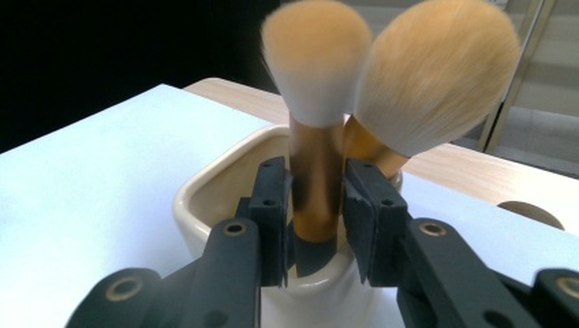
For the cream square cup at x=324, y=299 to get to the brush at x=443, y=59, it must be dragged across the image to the right.
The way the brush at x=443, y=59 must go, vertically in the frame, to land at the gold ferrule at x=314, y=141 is down.
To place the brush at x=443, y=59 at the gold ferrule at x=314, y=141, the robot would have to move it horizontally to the left in the image.
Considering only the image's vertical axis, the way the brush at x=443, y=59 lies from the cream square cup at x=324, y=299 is up.
